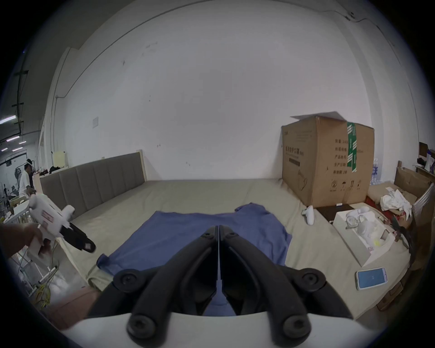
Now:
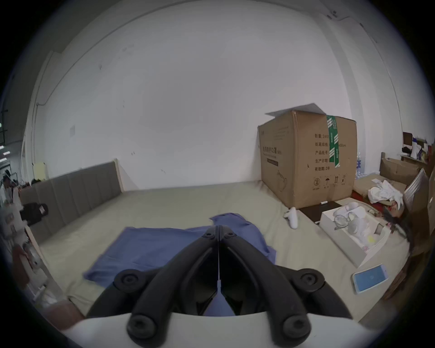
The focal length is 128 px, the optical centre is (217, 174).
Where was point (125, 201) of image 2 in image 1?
[149, 190]
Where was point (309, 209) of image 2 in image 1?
[325, 209]
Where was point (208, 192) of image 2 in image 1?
[231, 186]
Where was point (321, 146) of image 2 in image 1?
[341, 151]
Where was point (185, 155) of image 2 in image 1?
[210, 149]
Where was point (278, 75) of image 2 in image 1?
[301, 76]
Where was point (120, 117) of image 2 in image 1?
[146, 109]
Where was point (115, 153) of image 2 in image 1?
[139, 143]
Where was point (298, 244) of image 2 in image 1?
[312, 239]
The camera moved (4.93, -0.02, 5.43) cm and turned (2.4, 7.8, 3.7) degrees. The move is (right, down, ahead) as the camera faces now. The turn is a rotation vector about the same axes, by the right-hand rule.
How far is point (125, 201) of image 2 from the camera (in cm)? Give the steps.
Match in image 1: (149, 190)
Lens distortion: too large to triangulate
Depth ≈ 88.9 cm
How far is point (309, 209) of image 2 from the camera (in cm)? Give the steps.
Match in image 1: (325, 209)
Lens distortion: too large to triangulate
Depth ≈ 54.0 cm
